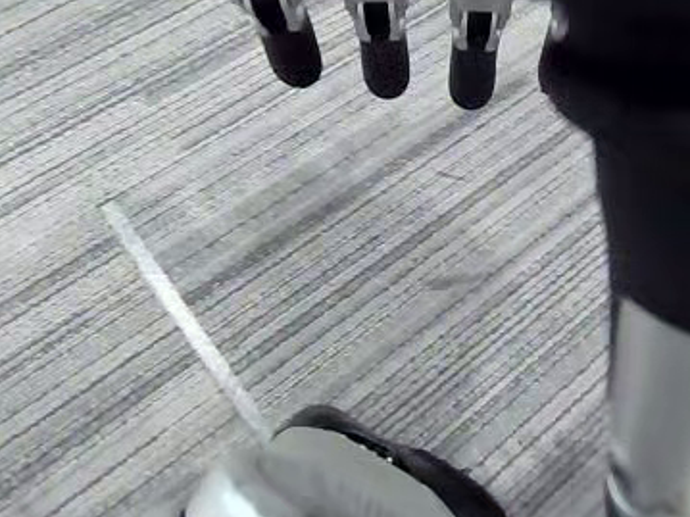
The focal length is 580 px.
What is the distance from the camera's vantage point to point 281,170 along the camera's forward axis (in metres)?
0.555

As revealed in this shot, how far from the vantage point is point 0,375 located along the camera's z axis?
0.522m

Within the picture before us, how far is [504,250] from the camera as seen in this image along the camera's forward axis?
52.4cm

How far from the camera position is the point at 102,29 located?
1.971 ft

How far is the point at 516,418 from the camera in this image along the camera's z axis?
1.599 feet

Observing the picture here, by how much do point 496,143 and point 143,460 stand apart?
1.311 feet

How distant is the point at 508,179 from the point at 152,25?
37.7cm

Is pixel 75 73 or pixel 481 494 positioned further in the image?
pixel 75 73

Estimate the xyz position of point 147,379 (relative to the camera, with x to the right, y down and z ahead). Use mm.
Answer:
(-151, 94, 515)

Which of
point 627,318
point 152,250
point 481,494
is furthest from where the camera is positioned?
point 152,250

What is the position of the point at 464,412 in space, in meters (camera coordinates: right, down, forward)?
(0.100, 0.129, 0.491)

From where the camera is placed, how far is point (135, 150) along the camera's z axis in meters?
0.566

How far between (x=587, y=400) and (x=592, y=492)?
0.235 ft

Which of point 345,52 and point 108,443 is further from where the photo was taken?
point 345,52

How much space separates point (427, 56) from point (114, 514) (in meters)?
0.472

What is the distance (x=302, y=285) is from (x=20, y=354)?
8.58 inches

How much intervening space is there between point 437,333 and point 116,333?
0.852 ft

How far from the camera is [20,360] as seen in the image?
524 mm

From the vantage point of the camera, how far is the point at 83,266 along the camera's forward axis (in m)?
0.541

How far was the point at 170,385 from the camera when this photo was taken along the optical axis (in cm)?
51.2

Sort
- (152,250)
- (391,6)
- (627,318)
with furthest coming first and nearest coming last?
1. (152,250)
2. (391,6)
3. (627,318)

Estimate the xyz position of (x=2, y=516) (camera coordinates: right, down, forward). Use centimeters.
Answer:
(-23.9, 18.2, 49.6)

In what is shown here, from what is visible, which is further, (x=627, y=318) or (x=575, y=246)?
(x=575, y=246)
